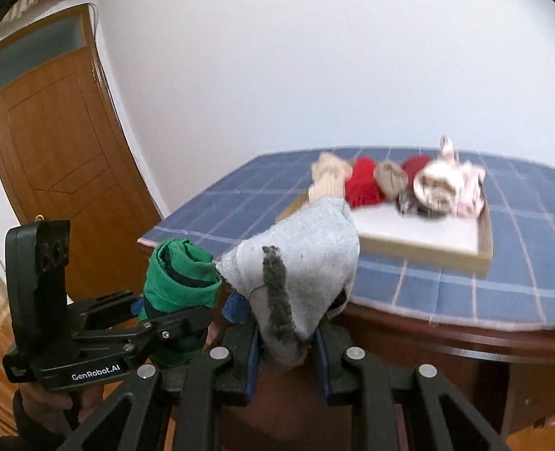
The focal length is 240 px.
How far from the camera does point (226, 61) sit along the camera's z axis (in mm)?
726

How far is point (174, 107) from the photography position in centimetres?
99.1

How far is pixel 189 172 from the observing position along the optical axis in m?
1.199

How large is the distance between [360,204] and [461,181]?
6.63 inches

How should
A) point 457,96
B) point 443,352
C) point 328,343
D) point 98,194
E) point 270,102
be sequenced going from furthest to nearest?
point 98,194 > point 270,102 > point 457,96 > point 443,352 > point 328,343

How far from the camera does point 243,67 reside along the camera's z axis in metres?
0.714

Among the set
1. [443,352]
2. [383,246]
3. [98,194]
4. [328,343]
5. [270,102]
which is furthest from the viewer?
[98,194]

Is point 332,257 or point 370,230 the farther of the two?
point 370,230

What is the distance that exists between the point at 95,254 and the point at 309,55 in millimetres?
1549

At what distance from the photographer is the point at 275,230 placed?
0.095m

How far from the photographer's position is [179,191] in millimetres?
1355

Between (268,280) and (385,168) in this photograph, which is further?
(385,168)

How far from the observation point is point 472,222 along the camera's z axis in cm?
26.8

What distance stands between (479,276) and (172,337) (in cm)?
29.4

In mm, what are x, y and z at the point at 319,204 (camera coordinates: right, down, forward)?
(18, -9, 104)

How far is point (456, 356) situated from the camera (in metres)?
0.163

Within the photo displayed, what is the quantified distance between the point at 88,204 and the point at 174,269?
151.1 centimetres

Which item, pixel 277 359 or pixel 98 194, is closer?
pixel 277 359

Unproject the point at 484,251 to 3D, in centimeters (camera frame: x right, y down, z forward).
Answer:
(24.2, 2.4, 20.6)

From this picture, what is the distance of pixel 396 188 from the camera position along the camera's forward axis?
1.062 ft

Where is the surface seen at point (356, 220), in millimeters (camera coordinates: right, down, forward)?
(121, -9, 359)

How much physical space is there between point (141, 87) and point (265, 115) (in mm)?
845

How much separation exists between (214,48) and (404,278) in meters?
0.951
